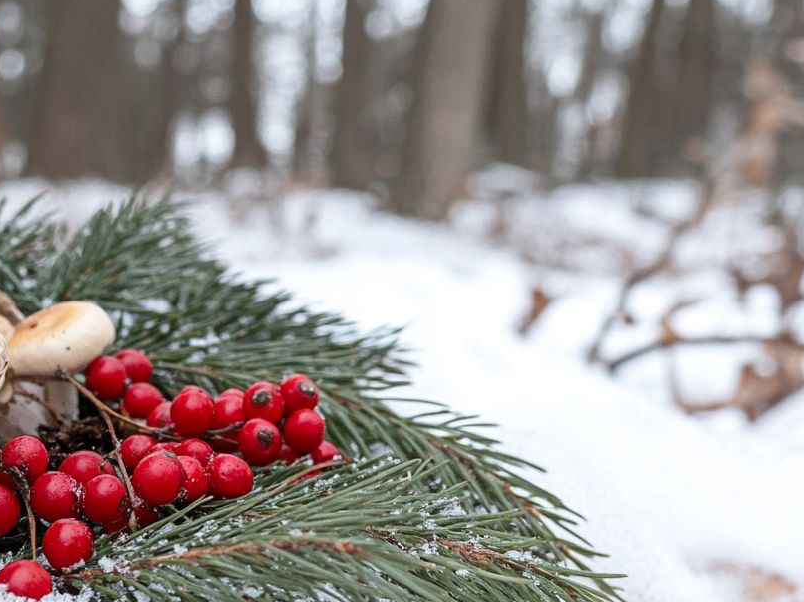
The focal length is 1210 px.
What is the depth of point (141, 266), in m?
0.403
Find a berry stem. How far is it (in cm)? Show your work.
Location: (115, 444)
Endpoints: (71, 375), (136, 529)
Span in the image = √((136 − 71)² + (529 − 375)²) = 167 px
Actual span ≈ 4.2 cm
Depth = focal length × actual span / span in the image = 1210 × 4.2 / 167 = 30.4 cm
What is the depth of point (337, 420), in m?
0.342
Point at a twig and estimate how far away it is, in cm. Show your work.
Location: (222, 550)
Endpoints: (72, 575), (355, 543)
Span in the image = √((355 − 72)² + (575 − 543)²) = 285 px
Actual span ≈ 6.0 cm
Depth = focal length × actual span / span in the image = 1210 × 6.0 / 285 = 25.5 cm
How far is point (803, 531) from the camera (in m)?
0.415
